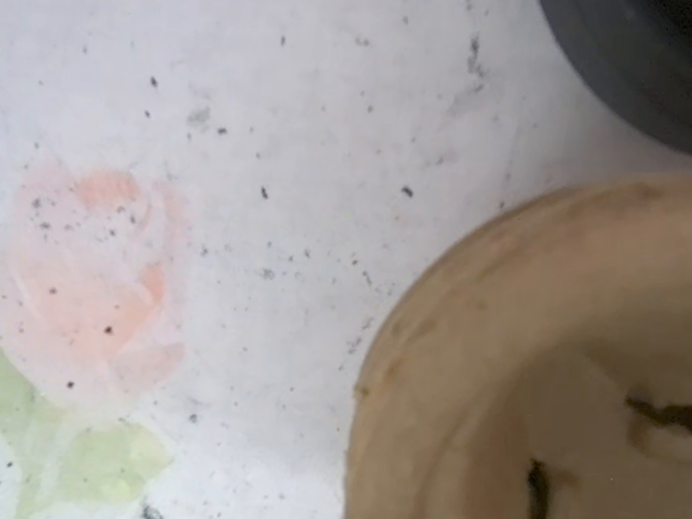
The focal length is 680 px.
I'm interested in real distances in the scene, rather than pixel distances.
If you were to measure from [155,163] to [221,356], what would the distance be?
38mm

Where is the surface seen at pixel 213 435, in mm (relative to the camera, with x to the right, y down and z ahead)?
(-28, 36, 141)

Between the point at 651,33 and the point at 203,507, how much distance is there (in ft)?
0.384

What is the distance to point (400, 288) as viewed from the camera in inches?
5.29

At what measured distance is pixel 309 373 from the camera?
0.138m

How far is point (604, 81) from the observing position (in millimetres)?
120

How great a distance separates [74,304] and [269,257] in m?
0.043

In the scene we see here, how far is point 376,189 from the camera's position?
13.5 centimetres

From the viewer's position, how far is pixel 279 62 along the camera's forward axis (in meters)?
0.137

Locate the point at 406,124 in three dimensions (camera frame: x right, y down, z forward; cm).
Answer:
(1.2, -2.3, 13.4)

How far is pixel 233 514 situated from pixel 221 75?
0.276ft

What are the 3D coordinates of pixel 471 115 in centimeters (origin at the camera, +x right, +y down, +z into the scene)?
(2.4, -2.4, 13.2)

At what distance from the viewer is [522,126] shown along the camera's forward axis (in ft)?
0.428

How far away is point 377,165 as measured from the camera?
13.5 cm

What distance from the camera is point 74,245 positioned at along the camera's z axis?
0.144 metres

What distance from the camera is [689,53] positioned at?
0.317 feet

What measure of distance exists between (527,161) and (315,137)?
0.134 ft
